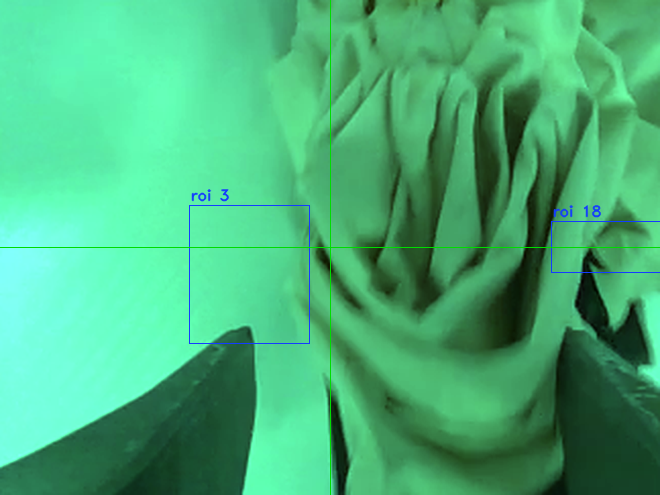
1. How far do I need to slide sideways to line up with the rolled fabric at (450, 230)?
The TCP must translate sideways to align with the rolled fabric at (450, 230), by 0.8 centimeters to the right.
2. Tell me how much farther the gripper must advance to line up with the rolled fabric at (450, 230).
The approach-axis offset between the TCP and the rolled fabric at (450, 230) is 1.0 centimeters.
